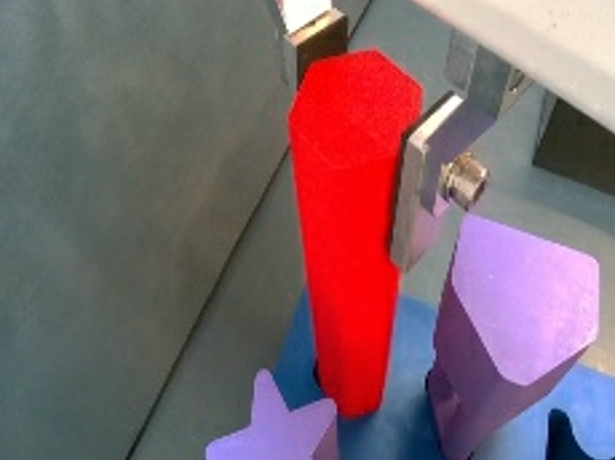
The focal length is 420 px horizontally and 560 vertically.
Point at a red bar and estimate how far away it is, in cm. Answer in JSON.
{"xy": [351, 116], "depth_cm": 12.0}
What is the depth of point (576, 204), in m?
0.357
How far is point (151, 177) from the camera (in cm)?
29.7
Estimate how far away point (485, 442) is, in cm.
23.0
